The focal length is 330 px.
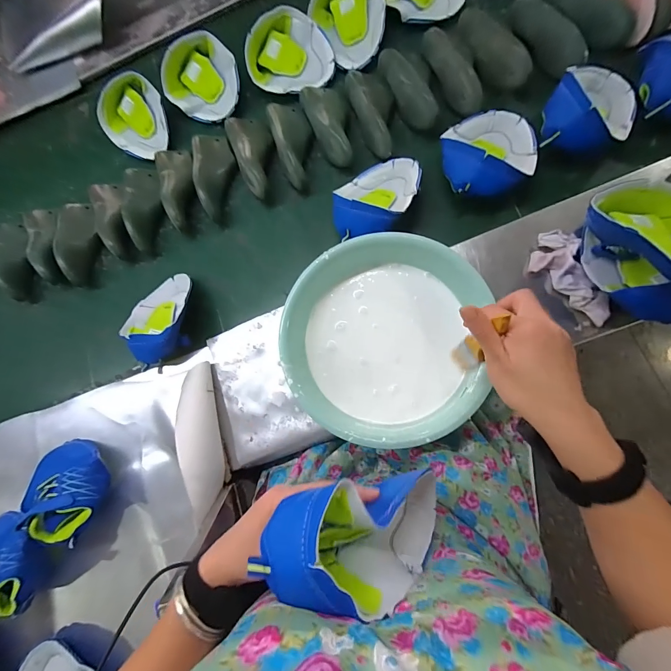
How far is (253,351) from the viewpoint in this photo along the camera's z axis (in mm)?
612

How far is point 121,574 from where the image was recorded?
57.4cm

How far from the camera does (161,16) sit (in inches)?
32.97

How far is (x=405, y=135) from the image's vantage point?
0.68 metres

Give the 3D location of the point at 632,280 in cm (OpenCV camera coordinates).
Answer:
(46.6, -8.6, 51.1)

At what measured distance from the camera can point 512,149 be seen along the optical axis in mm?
619

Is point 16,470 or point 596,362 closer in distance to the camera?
point 16,470

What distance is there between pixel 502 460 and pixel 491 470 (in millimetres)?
24

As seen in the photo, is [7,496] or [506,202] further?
[7,496]

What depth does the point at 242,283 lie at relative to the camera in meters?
0.66

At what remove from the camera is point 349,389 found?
0.52m

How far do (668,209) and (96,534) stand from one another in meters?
1.08

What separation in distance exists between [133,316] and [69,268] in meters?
0.19

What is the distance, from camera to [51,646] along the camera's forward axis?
0.55m

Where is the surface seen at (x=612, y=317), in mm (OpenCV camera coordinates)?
(448, -30, 528)

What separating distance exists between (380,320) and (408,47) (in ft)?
2.09

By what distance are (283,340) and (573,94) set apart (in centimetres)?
62.2

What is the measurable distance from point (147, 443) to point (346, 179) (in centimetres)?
64.6

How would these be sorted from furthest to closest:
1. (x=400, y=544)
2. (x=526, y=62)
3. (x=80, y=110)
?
(x=80, y=110) → (x=526, y=62) → (x=400, y=544)

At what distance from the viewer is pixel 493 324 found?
0.960 ft

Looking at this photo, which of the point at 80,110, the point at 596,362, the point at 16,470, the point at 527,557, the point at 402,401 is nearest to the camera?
the point at 527,557

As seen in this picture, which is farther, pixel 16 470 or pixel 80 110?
pixel 80 110

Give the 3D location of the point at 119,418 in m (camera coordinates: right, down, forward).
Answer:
(-0.412, 0.158, 0.622)
